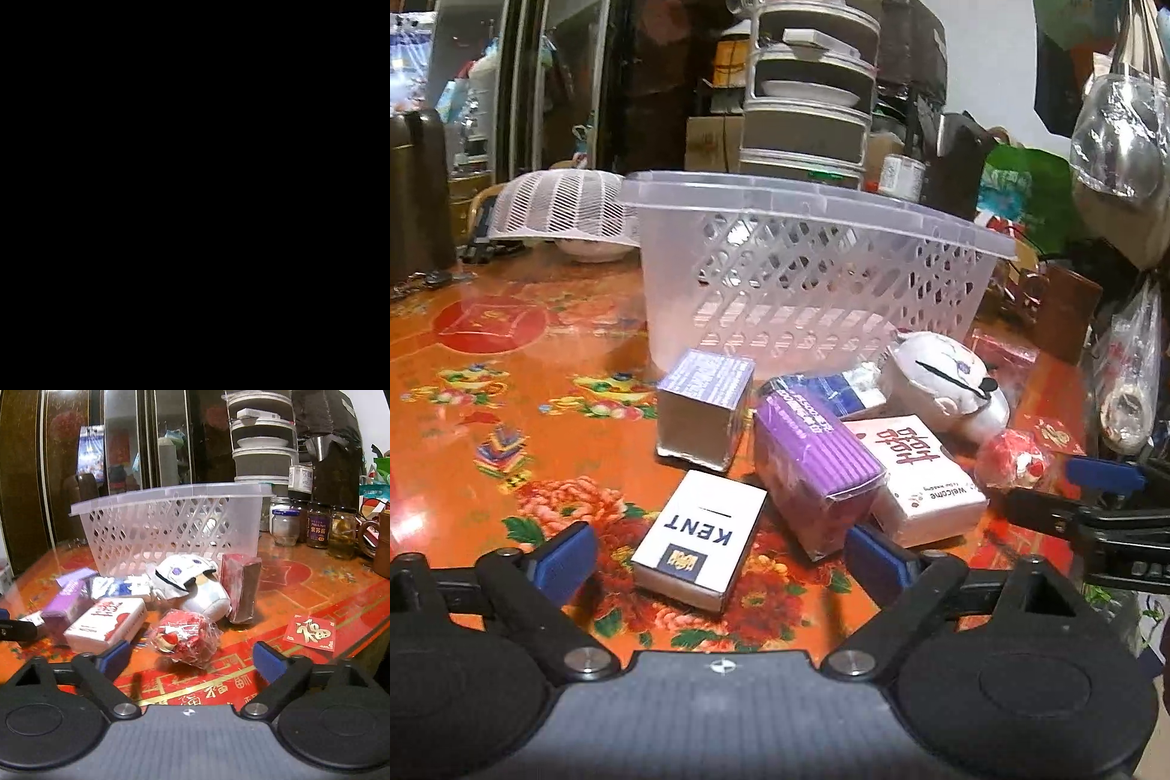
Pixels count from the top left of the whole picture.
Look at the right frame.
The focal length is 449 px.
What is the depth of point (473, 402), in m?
0.264
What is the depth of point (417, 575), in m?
0.077
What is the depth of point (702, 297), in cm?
26.1
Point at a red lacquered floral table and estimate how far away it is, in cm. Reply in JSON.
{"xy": [449, 420], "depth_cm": 24.4}
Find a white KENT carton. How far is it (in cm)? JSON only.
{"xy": [701, 540], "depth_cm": 16.3}
